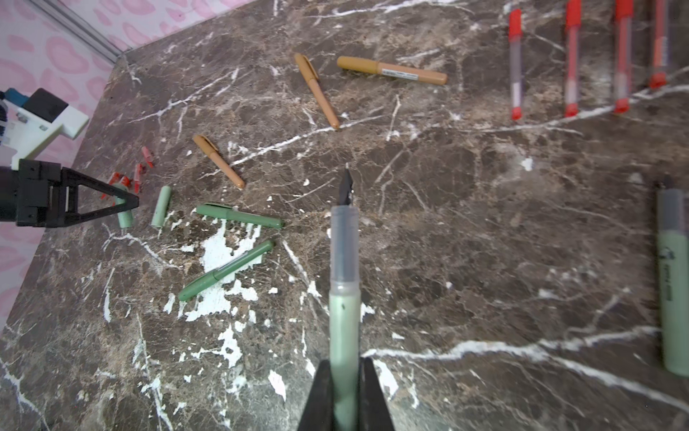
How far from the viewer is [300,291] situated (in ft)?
0.825

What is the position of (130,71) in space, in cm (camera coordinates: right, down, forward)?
(-48.0, -30.6, 54.5)

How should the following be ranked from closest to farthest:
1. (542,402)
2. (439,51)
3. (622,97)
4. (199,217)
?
(542,402)
(622,97)
(439,51)
(199,217)

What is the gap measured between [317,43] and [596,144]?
336 millimetres

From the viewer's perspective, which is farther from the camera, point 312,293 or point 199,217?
point 199,217

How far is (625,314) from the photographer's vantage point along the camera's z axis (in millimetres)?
163

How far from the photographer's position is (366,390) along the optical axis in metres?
0.073

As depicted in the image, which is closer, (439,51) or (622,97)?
(622,97)

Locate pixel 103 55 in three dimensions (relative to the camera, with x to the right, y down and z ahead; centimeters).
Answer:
(-61.5, -38.7, 61.9)

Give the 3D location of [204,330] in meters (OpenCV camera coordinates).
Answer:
(-0.161, 0.125, 0.281)

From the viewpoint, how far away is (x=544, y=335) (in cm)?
17.4

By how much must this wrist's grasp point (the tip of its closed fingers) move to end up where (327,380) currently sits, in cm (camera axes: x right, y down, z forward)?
(-0.4, -0.1, -1.6)

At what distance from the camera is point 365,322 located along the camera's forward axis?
220mm

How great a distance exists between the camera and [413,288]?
214 millimetres

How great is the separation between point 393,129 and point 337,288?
0.222 metres

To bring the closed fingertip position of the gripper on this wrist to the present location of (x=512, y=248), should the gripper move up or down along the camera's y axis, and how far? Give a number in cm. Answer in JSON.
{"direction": "up", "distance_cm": 2.6}

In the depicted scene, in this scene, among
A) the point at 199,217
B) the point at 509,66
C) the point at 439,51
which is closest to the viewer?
the point at 509,66

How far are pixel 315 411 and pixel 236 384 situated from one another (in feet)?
0.779

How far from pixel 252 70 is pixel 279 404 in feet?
1.388

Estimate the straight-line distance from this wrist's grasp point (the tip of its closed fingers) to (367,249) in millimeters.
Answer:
147

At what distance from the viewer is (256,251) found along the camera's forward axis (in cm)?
27.5

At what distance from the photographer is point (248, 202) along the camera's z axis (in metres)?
0.311

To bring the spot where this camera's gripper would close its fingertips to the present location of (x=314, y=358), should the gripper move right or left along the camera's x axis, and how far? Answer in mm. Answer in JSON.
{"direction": "left", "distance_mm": 25}

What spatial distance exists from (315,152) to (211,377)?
0.860 ft

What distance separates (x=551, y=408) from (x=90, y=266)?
60.7 cm

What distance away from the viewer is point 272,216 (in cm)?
29.1
